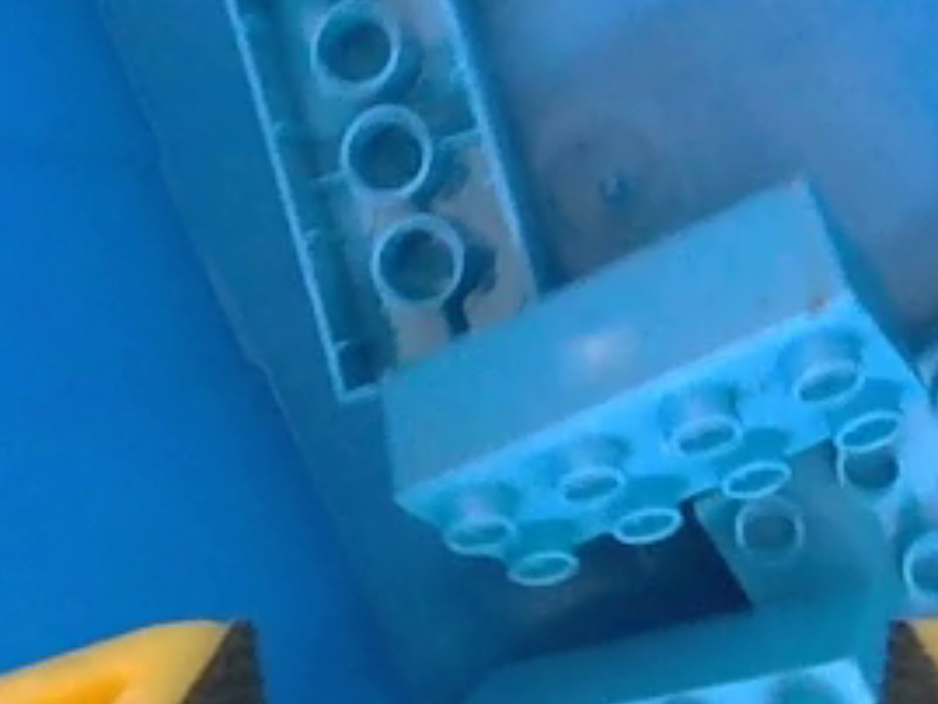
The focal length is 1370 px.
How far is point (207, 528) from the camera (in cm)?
17.4
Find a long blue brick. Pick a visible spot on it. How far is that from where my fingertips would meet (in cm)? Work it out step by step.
Where the fingertips would meet: at (570, 682), depth ≈ 9.3 cm
Long blue brick: at (416, 249), depth ≈ 19.5 cm
Forward = object depth - fingertip depth = 19.5 - 9.3 = 10.2 cm
Right of the fingertips ≈ -2.2 cm
Down from the fingertips ≈ -2.4 cm
Straight-line distance = sqrt(forward^2 + right^2 + down^2) = sqrt(10.2^2 + (-2.2)^2 + (-2.4)^2) = 10.7 cm
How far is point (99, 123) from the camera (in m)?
0.204
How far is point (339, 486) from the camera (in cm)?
21.3
